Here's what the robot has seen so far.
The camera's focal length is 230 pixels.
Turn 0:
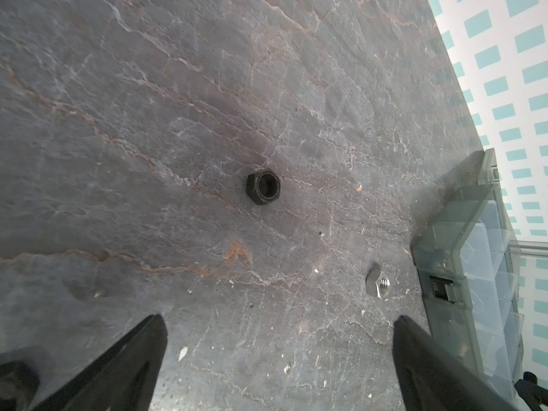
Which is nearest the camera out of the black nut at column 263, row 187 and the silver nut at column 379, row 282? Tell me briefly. The black nut is closer.
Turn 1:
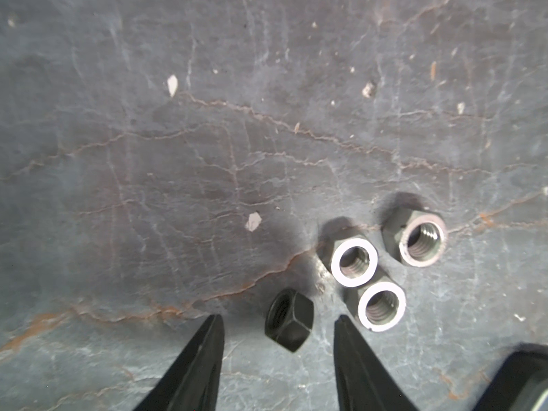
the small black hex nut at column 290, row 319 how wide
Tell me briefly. I'd put it at 21 mm.
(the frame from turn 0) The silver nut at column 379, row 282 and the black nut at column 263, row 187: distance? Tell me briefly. It comes to 150 mm.
